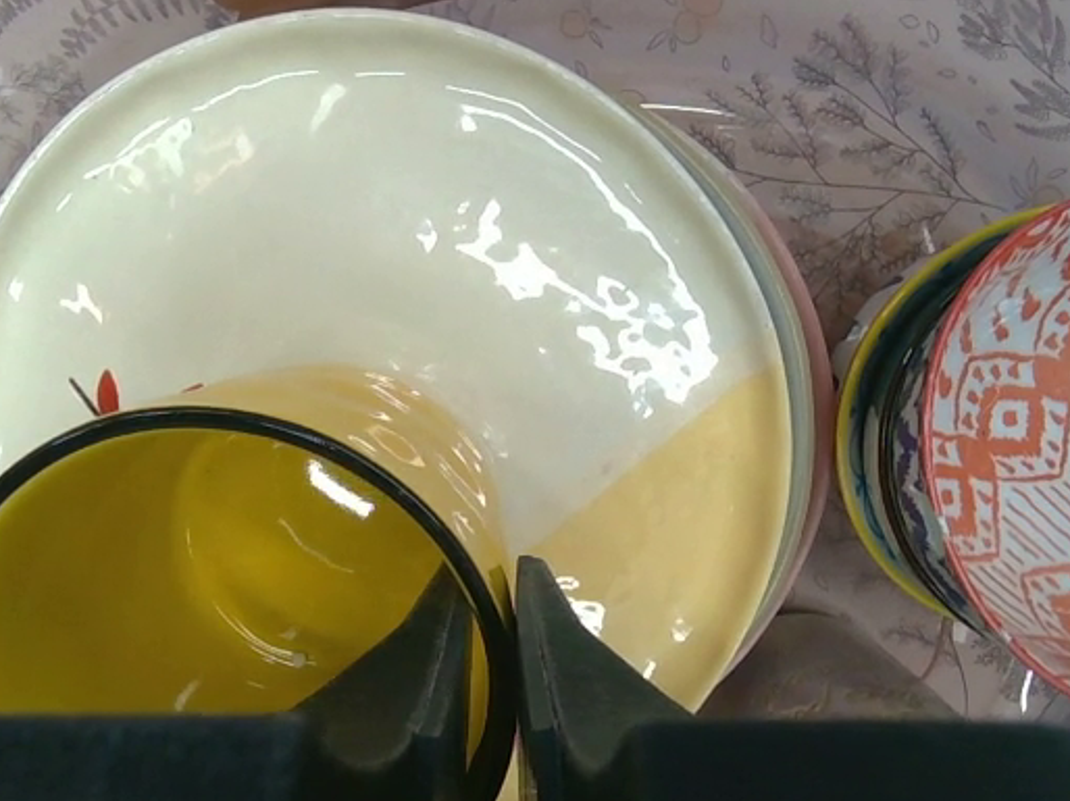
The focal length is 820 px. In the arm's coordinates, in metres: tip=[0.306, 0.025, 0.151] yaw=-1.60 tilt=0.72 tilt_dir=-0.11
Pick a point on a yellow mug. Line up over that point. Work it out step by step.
Yellow mug: pixel (202, 550)
Going straight down, the gripper lands at: (494, 575)
Gap right in the picture ≈ -0.063 m
Gap up in the picture ≈ -0.003 m
Picture right, in the arm's axes = (cos(yaw), sin(yaw)) = (cos(-1.60), sin(-1.60)) = (-0.029, -1.000)
Picture up, in the arm's axes = (-sin(yaw), cos(yaw)) = (1.000, -0.029)
Move = gap right × picture right + gap up × picture up = -0.063 × (-0.029, -1.000) + (-0.003) × (1.000, -0.029) = (-0.001, 0.063) m
Target = tip + move = (0.306, 0.025) + (-0.001, 0.063) = (0.305, 0.088) m
Distance to move = √((-0.001)² + 0.063²) = 0.063 m
Already lined up (within 0.02 m)? 0.063 ≥ 0.02, so no
